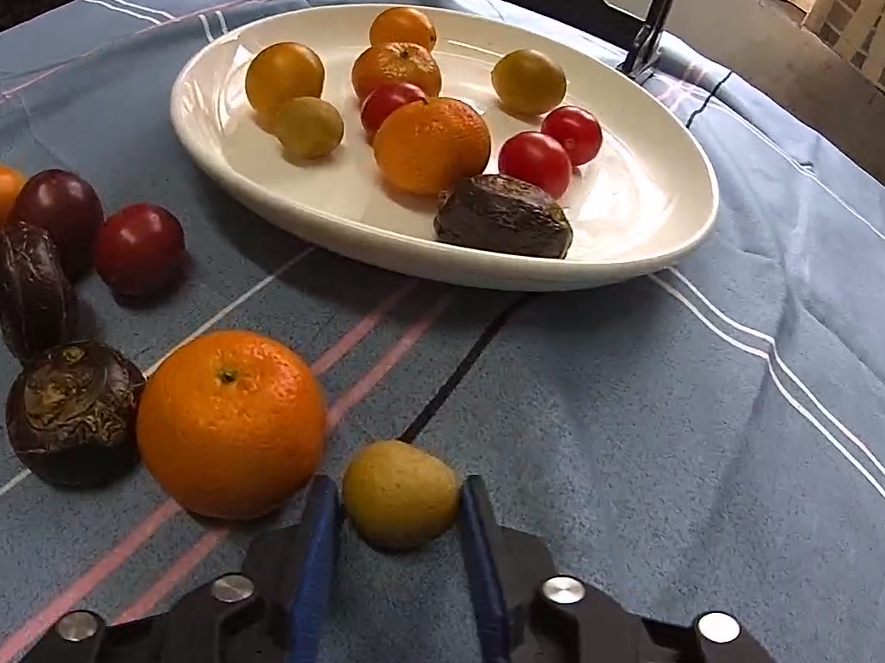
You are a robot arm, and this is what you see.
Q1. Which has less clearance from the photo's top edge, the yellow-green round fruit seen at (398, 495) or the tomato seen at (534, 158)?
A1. the tomato

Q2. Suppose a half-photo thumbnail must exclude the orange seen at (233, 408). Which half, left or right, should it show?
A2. right

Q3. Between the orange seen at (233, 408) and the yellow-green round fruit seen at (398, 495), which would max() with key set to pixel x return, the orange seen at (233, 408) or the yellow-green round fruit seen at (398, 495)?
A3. the yellow-green round fruit

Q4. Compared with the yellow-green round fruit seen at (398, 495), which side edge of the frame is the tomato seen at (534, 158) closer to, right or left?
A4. right

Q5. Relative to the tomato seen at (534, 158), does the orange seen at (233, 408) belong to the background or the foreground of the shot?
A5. the foreground

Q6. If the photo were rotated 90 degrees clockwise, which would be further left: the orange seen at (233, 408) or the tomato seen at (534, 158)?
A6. the orange

